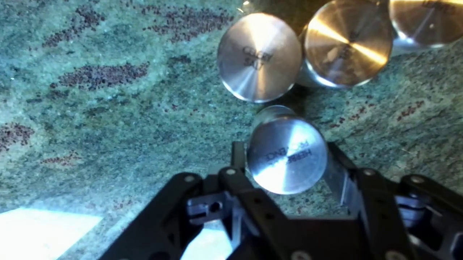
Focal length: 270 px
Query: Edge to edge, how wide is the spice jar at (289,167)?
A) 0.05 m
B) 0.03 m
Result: A)
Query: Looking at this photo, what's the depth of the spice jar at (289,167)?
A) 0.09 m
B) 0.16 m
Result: B)
